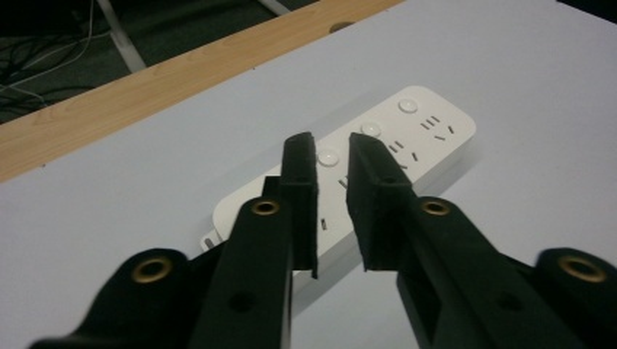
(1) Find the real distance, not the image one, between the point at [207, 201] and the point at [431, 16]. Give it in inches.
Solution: The real-world distance between the point at [207, 201] and the point at [431, 16] is approximately 13.9 inches.
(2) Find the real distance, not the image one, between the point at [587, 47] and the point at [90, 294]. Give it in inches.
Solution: The real-world distance between the point at [587, 47] and the point at [90, 294] is approximately 20.8 inches.
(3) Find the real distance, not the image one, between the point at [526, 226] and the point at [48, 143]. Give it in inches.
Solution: The real-world distance between the point at [526, 226] and the point at [48, 143] is approximately 16.2 inches.
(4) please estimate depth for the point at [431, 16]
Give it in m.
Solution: The estimated depth of the point at [431, 16] from the camera is 0.392 metres.
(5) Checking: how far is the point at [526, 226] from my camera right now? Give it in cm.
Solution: From the viewpoint of this photo, the point at [526, 226] is 22.7 centimetres away.
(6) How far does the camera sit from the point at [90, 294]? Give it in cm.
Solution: Seen from the camera, the point at [90, 294] lies at a depth of 19.8 centimetres.
